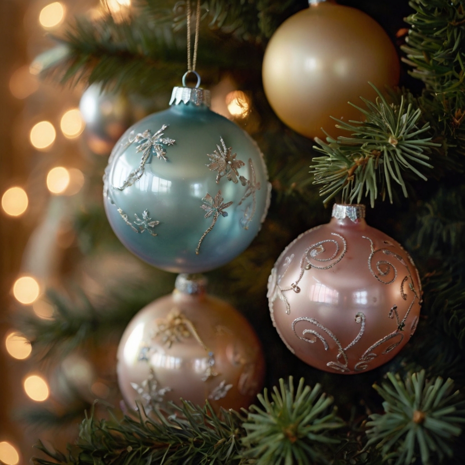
max dimension of the silver ornament cap located at (190, 96):
20 millimetres
the blue glass ornament located at (186, 187) width across:
81 millimetres
dist the silver ornament cap located at (190, 96) to the pale pink ornament located at (344, 294):
127 millimetres
the pale pink ornament located at (344, 294) grip opening:
78 millimetres
